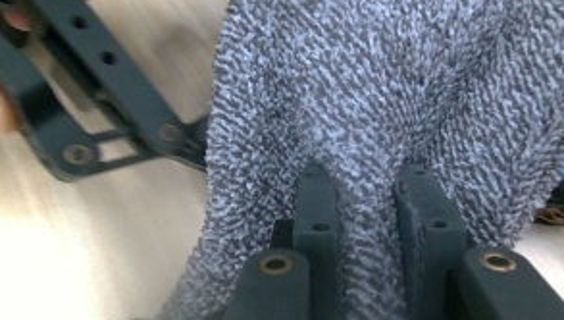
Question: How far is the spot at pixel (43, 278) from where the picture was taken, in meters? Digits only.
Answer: 0.154

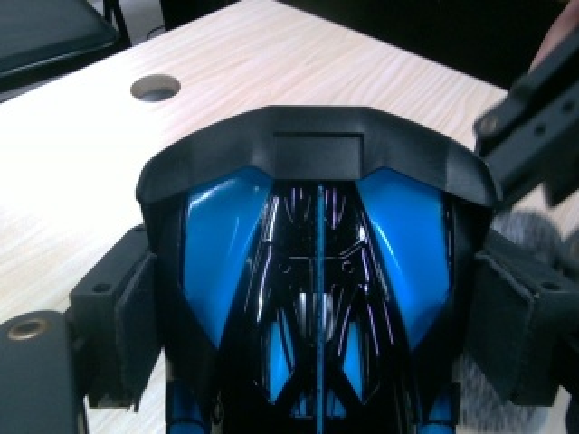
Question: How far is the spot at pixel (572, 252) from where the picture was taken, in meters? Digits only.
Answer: 0.107

